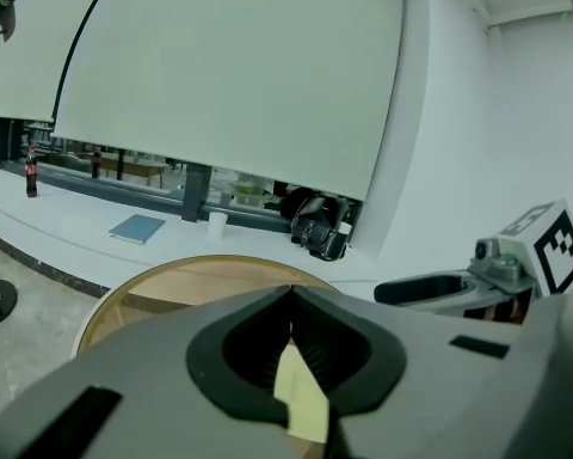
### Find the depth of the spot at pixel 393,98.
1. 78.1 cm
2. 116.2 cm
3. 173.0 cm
1. 78.1 cm

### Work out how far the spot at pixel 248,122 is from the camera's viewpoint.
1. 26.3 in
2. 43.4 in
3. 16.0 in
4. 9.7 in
1. 26.3 in

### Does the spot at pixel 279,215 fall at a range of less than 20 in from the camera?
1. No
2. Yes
1. No

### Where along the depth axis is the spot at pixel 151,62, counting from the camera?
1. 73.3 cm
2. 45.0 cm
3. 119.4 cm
2. 45.0 cm

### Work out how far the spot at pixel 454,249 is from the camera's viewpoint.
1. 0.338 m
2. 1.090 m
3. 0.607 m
2. 1.090 m

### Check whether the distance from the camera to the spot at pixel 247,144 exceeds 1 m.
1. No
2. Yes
1. No

